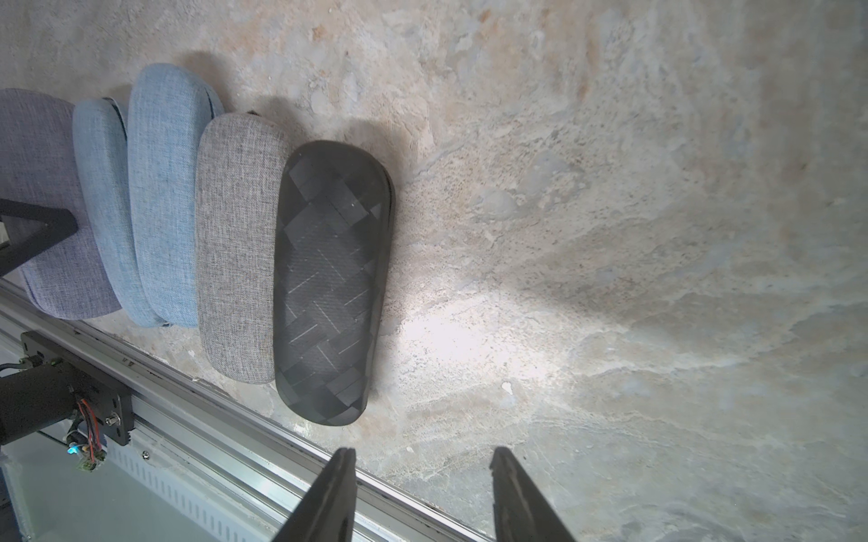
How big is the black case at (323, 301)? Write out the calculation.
Actual span ≈ 15.5 cm
Edges: (308, 420), (344, 144)
Apparent span = √((344 − 308)² + (420 − 144)²) = 278 px
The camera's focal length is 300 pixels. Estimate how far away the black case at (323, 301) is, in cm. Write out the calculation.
Depth = focal length × actual span ÷ apparent span = 300 × 15.5 ÷ 278 = 16.7 cm
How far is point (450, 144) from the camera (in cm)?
15.8
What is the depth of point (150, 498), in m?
0.35
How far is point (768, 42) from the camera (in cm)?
11.0
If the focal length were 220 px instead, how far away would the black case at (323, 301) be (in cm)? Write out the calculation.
Depth = focal length × actual span ÷ apparent span = 220 × 15.5 ÷ 278 = 12.3 cm
